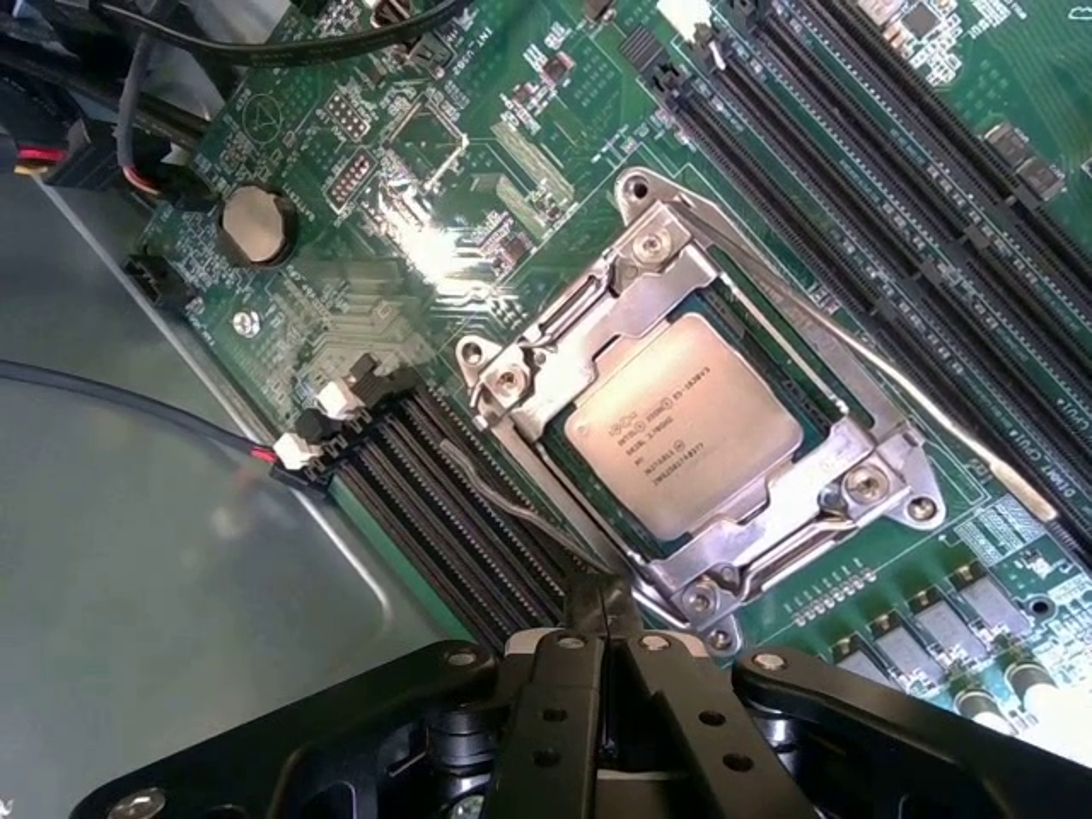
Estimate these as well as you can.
Q: To get to the thin retention lever in this view, which way must the metal-framed socket slide, left or right? Return JSON.
A: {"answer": "right"}
Q: Left or right: which way does the metal-framed socket travel to reach the cpu in this shot? Return JSON.
A: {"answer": "right"}
Q: Estimate the width of the cpu: is it below 6.1 centimeters? Return JSON.
A: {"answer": true}
